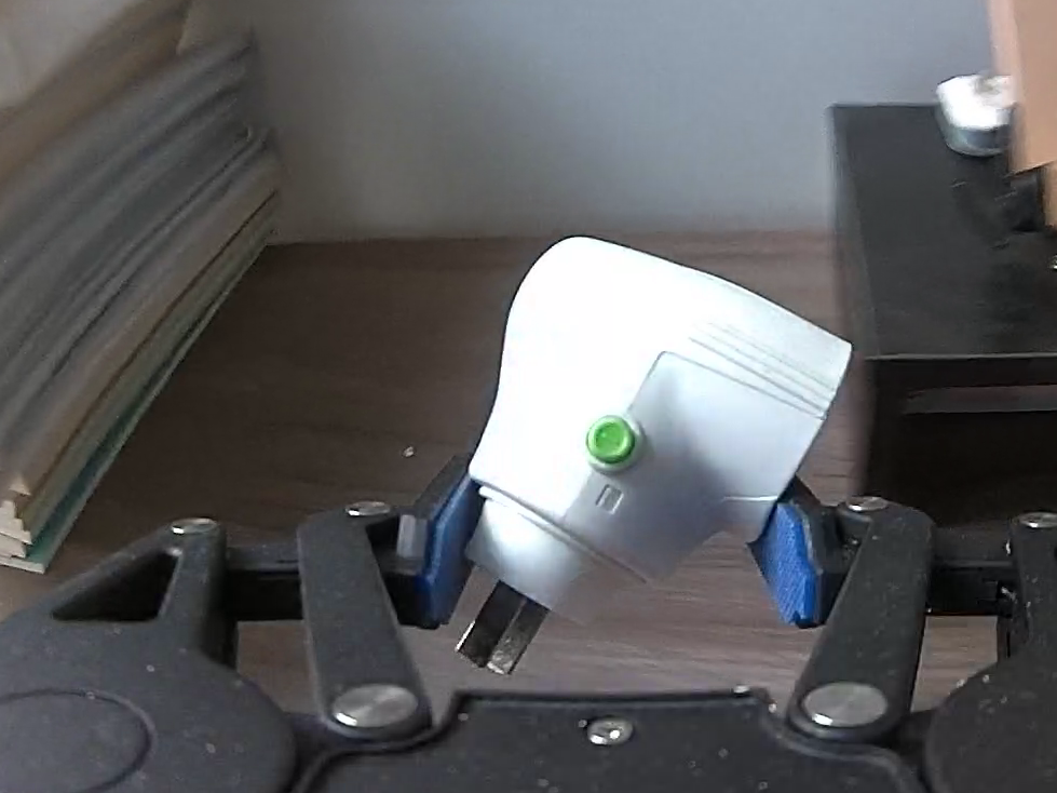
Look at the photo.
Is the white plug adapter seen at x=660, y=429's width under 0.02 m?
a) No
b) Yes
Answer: a) No
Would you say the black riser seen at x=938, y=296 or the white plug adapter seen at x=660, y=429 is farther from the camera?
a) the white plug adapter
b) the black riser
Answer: b) the black riser
